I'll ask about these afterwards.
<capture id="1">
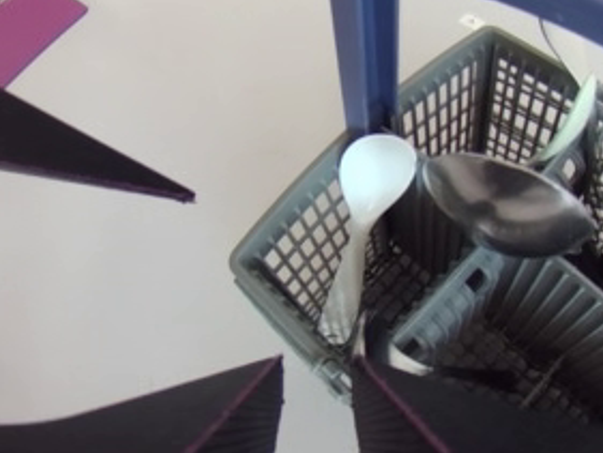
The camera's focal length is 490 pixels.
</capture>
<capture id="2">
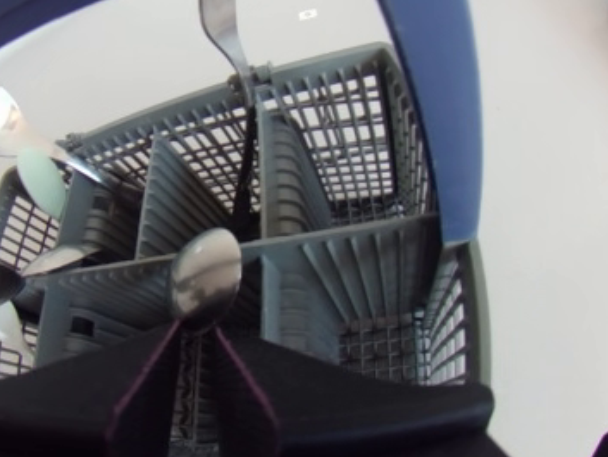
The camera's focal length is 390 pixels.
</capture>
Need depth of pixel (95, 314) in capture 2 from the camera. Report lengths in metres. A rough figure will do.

Roughly 0.16 metres.

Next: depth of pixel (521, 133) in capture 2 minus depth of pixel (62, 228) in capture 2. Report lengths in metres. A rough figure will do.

Roughly 0.08 metres.

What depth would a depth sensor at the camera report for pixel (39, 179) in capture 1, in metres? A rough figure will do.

Roughly 0.38 metres.

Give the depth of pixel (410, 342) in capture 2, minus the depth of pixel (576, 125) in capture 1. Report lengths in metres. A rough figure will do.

0.04 metres.

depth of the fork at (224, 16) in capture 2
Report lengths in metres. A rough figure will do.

Roughly 0.13 metres.

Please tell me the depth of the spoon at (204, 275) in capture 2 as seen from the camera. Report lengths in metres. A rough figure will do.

Roughly 0.10 metres.

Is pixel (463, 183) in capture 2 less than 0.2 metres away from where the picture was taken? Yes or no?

Yes.

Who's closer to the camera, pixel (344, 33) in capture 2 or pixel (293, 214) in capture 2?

Pixel (293, 214) in capture 2.

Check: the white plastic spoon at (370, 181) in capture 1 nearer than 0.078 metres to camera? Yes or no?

No.

